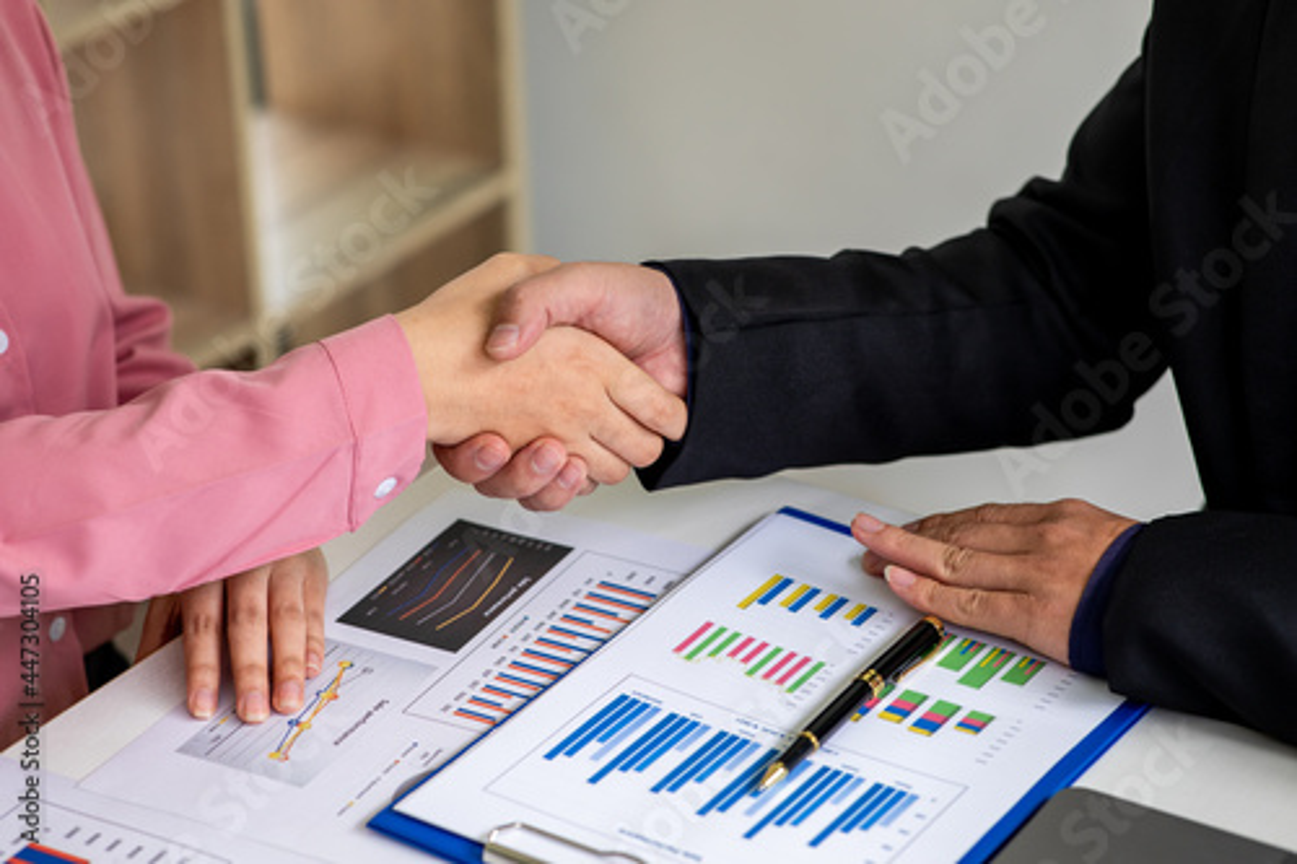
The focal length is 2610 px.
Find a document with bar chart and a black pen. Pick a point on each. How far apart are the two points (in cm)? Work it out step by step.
Document with bar chart: pixel (403, 673), depth: about 104.3 cm
Black pen: pixel (859, 694), depth: about 100.1 cm
Offset in the image plane: about 17.9 cm
Depth offset = 104.3 - 100.1 = 4.2 cm
Total distance = sqrt(offset in the image plane^2 + depth offset^2) = sqrt(17.9^2 + 4.2^2) = 18.4 cm
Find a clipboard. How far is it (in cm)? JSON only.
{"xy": [587, 852], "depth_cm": 92.6}
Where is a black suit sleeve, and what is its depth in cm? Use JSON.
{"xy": [929, 330], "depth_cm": 121.1}
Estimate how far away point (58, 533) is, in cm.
102.6
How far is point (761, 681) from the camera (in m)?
1.020
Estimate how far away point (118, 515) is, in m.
1.030
